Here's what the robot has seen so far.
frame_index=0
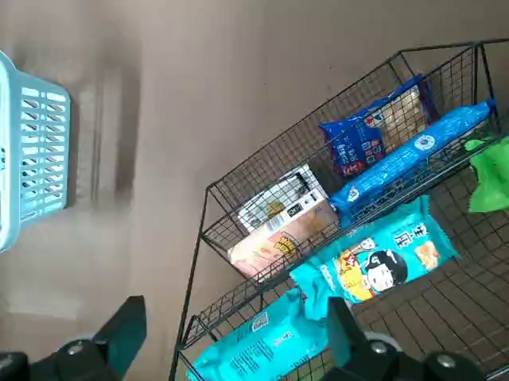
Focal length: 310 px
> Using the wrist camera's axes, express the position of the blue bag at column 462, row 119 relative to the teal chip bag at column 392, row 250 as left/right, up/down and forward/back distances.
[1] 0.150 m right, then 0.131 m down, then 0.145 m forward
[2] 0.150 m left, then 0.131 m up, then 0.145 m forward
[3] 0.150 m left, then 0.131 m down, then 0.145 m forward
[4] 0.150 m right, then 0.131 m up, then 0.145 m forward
[4]
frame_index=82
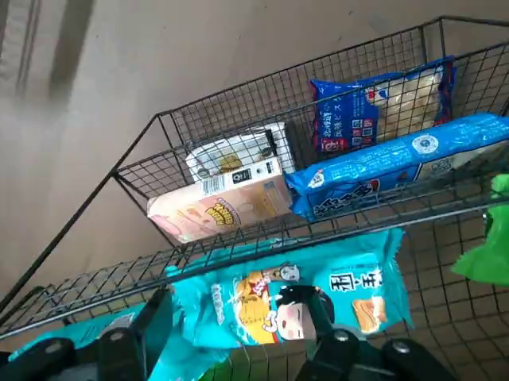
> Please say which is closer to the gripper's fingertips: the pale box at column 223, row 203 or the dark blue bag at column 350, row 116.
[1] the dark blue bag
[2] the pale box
[2]
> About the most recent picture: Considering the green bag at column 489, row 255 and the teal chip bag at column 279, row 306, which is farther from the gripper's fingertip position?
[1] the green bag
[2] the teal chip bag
[1]
